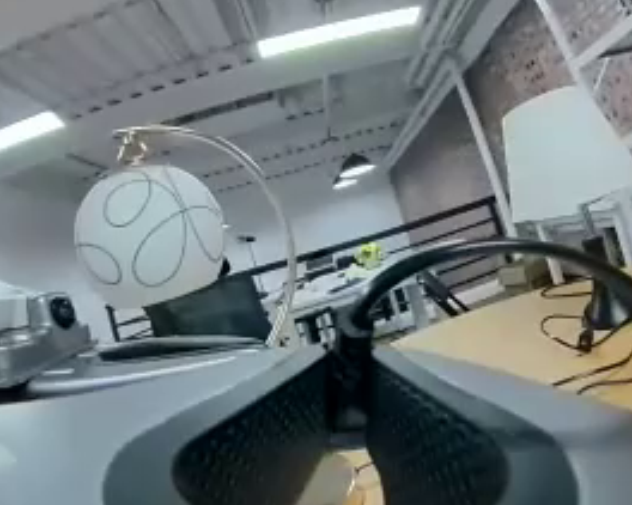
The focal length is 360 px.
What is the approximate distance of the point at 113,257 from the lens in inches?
9.96

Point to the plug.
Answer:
(343, 381)

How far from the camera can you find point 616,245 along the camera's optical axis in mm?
1839

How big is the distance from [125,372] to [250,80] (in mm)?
3298

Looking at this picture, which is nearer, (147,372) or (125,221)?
(147,372)

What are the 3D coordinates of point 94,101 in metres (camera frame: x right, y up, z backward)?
(-2.125, 1.315, -2.947)

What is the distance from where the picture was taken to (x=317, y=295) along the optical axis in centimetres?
175.9

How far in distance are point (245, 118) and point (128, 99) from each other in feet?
4.02

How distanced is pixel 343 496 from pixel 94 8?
2.27 m

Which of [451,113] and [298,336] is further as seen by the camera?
[451,113]

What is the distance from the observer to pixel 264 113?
3706mm

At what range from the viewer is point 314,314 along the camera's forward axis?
64.43 inches

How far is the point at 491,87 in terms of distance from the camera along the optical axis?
2732 millimetres

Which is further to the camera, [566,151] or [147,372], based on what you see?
[566,151]

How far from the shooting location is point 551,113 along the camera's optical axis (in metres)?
0.40

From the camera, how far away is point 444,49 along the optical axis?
9.556ft

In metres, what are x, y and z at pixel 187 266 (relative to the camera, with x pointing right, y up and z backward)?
(-0.099, -0.013, -0.278)

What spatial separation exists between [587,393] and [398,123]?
4.63m
